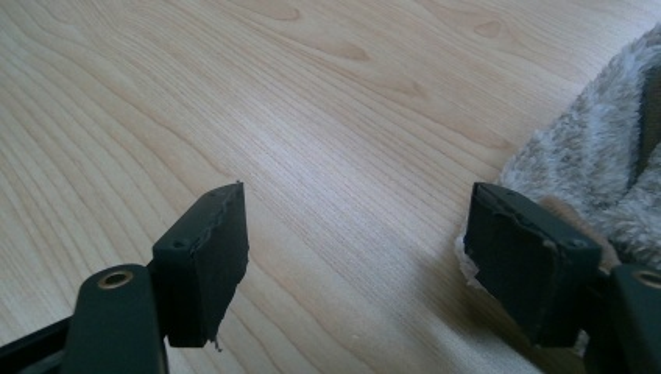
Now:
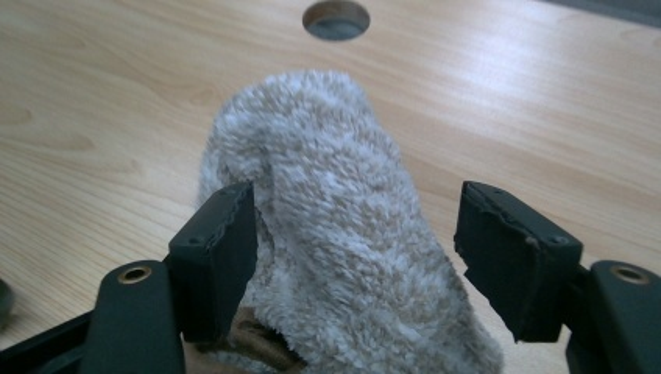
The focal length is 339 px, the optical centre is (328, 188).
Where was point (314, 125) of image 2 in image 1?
out of view
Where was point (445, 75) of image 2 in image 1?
out of view
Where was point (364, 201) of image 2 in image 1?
out of view
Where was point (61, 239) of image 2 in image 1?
[343, 149]
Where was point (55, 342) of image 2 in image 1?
on the gripper
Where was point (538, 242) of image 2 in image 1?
on the gripper
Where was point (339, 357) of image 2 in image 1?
out of view
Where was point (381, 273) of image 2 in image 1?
out of view
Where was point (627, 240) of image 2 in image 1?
out of view
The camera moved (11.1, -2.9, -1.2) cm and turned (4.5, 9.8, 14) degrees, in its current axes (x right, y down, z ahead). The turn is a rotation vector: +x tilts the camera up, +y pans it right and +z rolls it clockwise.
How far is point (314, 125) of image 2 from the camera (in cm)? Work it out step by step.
Same point in image 1: out of view, so can't triangulate
Depth ≈ 9.3 cm
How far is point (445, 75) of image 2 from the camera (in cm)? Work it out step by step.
Same point in image 1: out of view, so can't triangulate
Depth ≈ 21.7 cm
